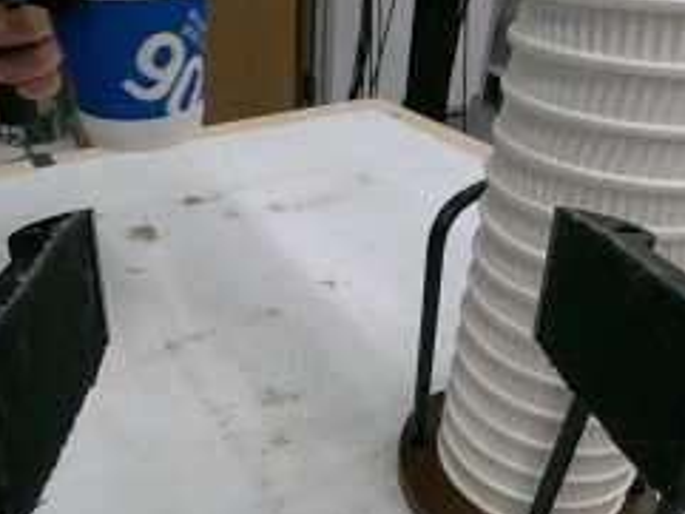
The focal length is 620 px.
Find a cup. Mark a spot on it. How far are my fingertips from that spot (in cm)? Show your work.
Where the fingertips would meet: pixel (321, 327), depth ≈ 11.2 cm
Cup: pixel (132, 44), depth ≈ 25.1 cm
Ahead = object depth - fingertip depth = 25.1 - 11.2 = 13.9 cm
Right of the fingertips ≈ -6.6 cm
Down from the fingertips ≈ -10.5 cm
Total distance = √(ahead² + right² + down²) = √(13.9² + (-6.6)² + (-10.5)²) = 18.6 cm
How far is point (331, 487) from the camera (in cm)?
27.5
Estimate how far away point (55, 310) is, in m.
0.091
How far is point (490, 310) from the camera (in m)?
0.214
